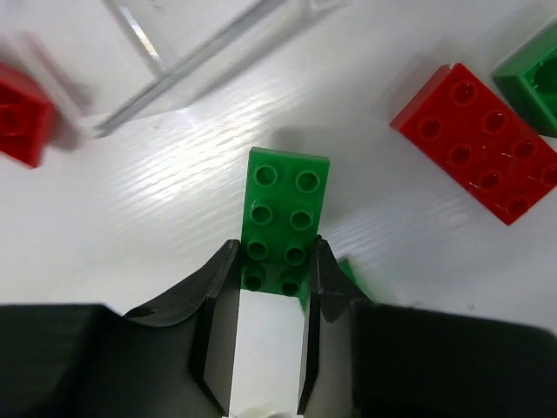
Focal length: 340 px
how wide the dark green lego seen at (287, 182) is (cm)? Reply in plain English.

The width across the dark green lego seen at (287, 182) works out to 3.0 cm.

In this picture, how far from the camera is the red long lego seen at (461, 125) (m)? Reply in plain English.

Seen from the camera, the red long lego seen at (461, 125) lies at a depth of 0.129 m.

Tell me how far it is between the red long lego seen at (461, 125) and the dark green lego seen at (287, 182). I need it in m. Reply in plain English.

The distance of the red long lego seen at (461, 125) from the dark green lego seen at (287, 182) is about 0.070 m.

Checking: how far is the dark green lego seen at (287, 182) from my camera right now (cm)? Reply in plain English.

The distance from the camera to the dark green lego seen at (287, 182) is 13.0 cm.

